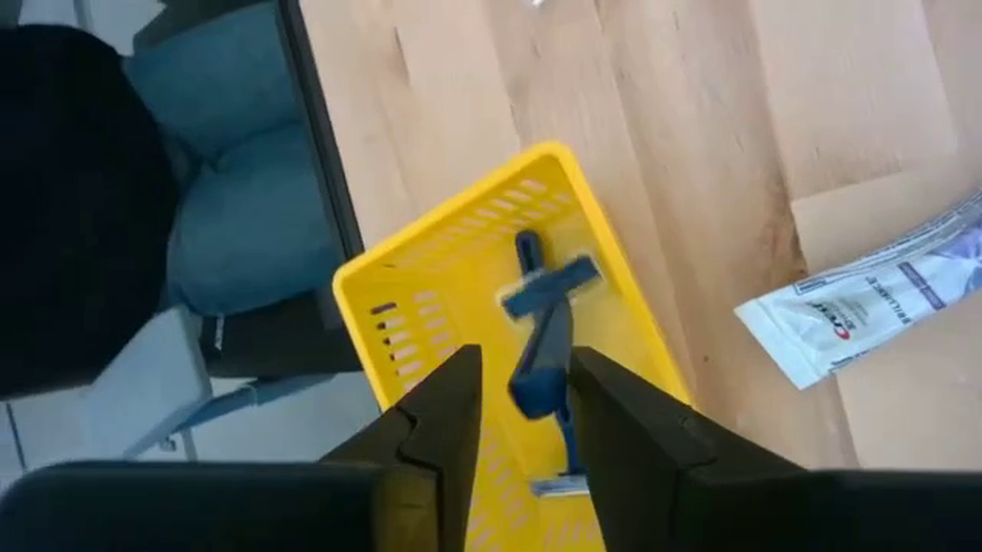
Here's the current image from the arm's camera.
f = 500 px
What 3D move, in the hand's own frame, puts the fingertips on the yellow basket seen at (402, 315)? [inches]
left 1.8, down 1.3, forward 3.9
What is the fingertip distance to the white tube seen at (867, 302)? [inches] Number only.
4.4
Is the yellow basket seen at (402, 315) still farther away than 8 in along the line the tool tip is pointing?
no
